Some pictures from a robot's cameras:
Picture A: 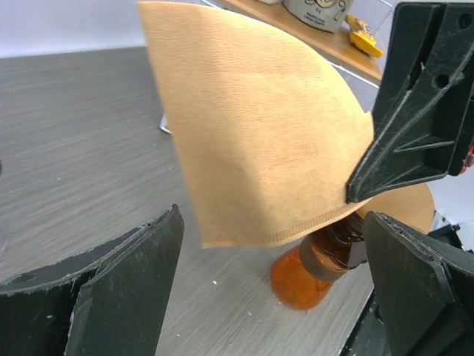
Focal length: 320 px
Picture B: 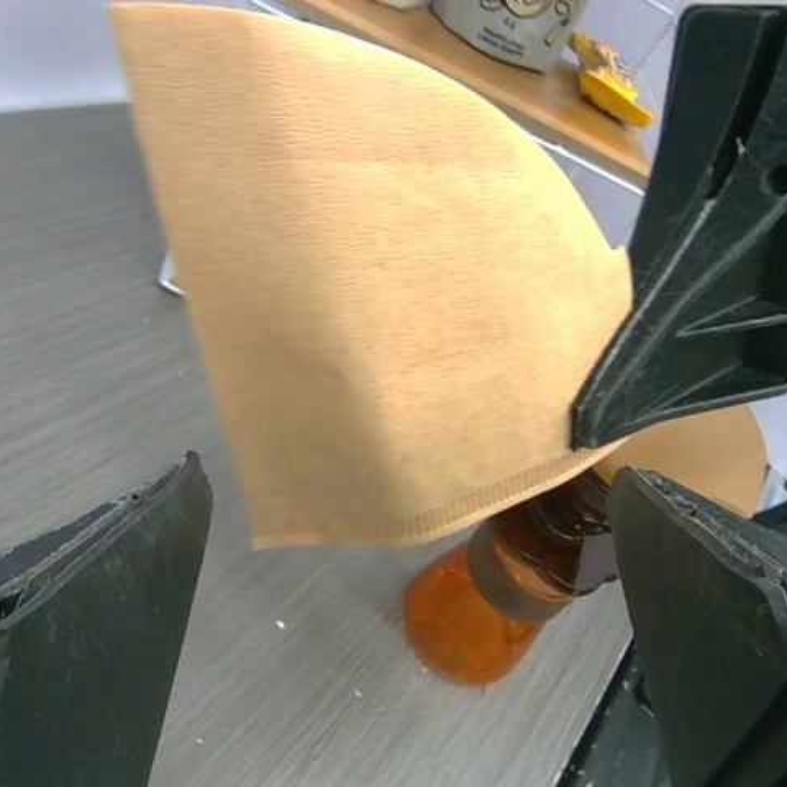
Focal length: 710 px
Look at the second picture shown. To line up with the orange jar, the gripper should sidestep right.
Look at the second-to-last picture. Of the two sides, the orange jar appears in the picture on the right.
